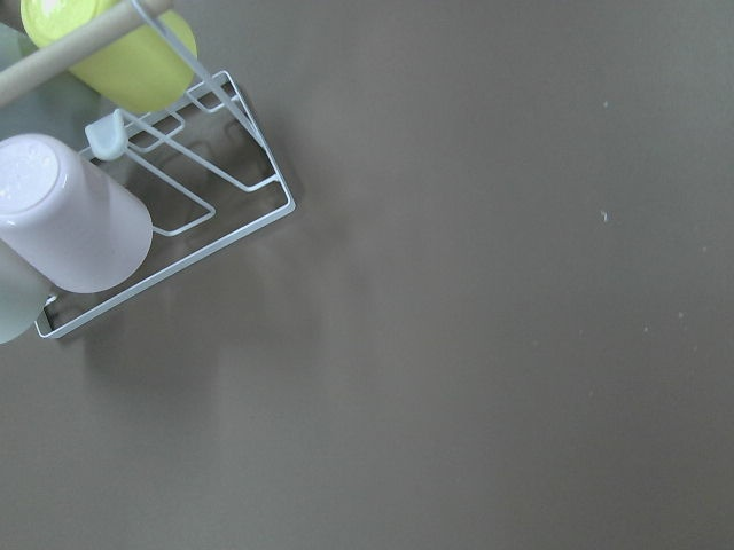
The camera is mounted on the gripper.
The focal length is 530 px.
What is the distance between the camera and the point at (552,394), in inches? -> 14.5 in
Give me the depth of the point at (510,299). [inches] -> 15.1 in
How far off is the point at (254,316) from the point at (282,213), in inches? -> 3.3 in
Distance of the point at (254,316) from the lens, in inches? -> 16.1 in
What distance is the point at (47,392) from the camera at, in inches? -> 16.8 in
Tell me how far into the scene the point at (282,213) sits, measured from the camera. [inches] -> 16.3 in
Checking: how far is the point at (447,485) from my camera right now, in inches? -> 14.6 in
